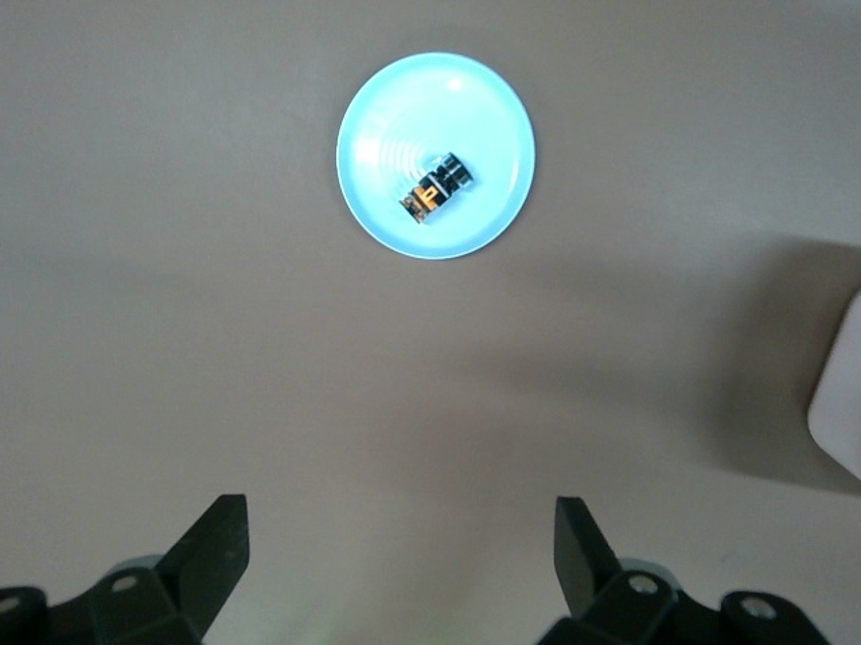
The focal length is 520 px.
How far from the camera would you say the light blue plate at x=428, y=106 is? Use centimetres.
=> 48.9 centimetres
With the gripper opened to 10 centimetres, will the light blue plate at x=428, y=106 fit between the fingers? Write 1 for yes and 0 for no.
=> 0
